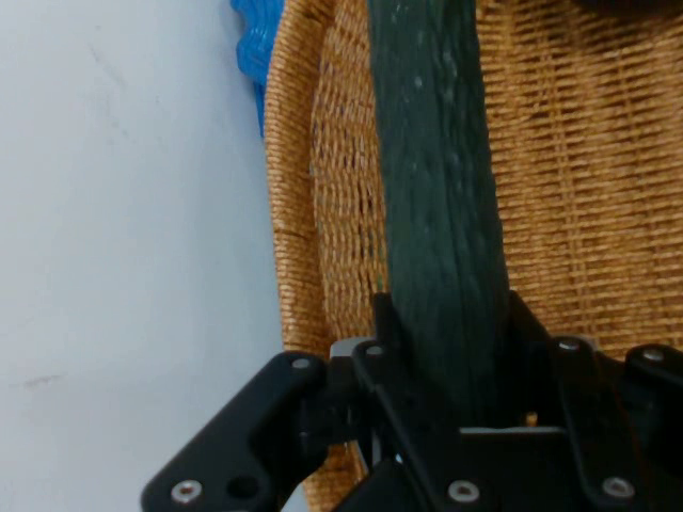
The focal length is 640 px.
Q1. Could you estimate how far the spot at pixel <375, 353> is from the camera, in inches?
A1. 5.6 inches

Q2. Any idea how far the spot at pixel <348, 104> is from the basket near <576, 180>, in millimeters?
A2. 105 millimeters

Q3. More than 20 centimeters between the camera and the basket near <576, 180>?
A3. yes

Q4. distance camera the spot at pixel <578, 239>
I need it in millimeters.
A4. 271 millimeters

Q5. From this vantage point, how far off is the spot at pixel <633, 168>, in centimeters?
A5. 26.5 centimeters

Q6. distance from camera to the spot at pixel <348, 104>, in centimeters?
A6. 29.5 centimeters

